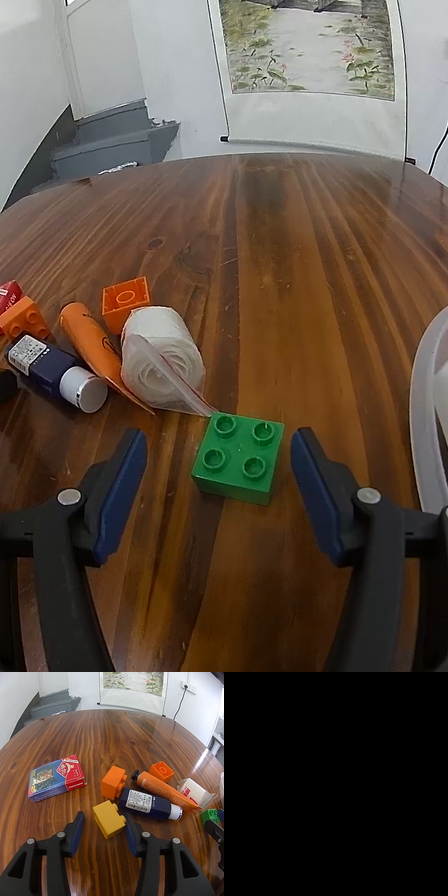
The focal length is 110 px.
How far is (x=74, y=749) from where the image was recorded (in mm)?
217

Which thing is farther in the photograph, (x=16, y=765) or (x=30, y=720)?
(x=30, y=720)

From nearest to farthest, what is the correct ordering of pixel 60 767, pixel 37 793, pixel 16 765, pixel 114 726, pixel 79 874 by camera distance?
1. pixel 79 874
2. pixel 37 793
3. pixel 60 767
4. pixel 16 765
5. pixel 114 726

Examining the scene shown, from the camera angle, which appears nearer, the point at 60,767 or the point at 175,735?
the point at 60,767

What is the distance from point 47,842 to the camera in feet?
0.197

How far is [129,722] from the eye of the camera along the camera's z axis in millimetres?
359

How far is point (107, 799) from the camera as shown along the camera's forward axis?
14.4cm

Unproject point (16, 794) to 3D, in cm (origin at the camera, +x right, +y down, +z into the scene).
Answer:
(-17.0, 1.8, 13.3)

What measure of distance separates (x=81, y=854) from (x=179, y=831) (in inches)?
5.27

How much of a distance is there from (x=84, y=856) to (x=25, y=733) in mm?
510

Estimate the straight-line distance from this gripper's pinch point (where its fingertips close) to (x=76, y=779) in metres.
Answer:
0.058

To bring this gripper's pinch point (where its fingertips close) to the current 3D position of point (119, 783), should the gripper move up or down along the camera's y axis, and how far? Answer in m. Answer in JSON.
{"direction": "up", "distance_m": 0.040}

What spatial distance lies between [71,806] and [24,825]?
80mm

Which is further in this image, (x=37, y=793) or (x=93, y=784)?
(x=93, y=784)

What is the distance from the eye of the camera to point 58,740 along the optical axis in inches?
9.68

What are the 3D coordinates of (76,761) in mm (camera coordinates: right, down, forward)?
(-57, -36, 158)

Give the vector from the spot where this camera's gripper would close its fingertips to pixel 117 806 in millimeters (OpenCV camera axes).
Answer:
(20, -9, 10)

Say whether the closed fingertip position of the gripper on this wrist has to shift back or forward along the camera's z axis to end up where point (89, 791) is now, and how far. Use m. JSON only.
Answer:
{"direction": "forward", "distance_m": 0.022}

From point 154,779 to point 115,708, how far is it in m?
1.228

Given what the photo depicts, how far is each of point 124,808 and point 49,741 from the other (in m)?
0.269

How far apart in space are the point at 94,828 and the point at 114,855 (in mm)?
40

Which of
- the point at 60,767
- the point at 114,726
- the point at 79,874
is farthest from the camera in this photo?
the point at 114,726

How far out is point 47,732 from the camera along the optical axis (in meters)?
0.288

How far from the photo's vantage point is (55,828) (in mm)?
110

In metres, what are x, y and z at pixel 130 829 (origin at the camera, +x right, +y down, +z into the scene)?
(0.016, 0.039, 0.084)

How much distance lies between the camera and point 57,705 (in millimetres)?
953

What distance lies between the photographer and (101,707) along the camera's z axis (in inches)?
41.14
